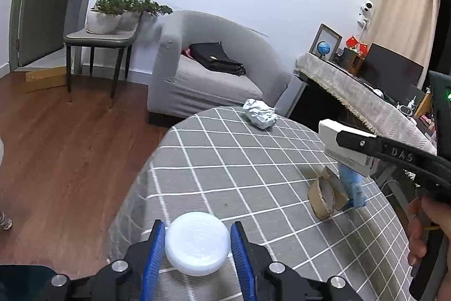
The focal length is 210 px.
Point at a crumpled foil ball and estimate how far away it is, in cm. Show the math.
Position in the image: (259, 113)
Opposite edges: (243, 103), (274, 124)
Span in the image = sqrt((274 - 243)**2 + (124 - 103)**2) = 37 px
Real span ~ 6.0 cm
Depth = focal length * real span / span in the image = 210 * 6.0 / 37 = 34.1 cm
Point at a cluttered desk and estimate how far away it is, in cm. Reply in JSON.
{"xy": [371, 99], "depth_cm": 77.8}
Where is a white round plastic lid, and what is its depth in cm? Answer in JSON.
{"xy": [197, 243], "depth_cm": 11.6}
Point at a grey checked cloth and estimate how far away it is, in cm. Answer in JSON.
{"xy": [268, 165], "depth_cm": 26.6}
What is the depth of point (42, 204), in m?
0.64
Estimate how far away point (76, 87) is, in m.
1.29
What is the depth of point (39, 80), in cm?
112.6
